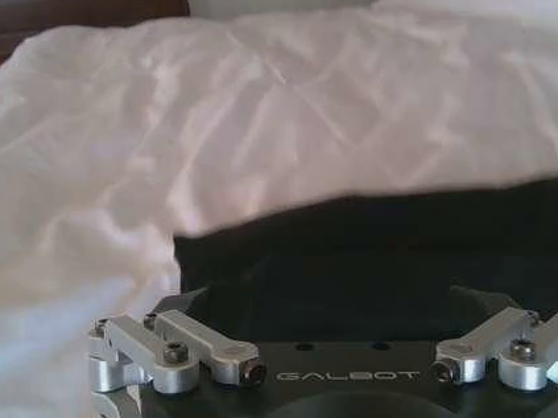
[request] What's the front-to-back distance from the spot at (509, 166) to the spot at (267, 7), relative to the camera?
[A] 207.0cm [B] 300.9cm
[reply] B
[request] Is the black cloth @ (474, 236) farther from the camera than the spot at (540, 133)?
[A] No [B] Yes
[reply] A
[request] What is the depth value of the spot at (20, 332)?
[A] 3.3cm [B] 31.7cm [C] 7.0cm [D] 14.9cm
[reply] B
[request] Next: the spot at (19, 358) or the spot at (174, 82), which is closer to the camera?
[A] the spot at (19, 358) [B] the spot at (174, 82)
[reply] A
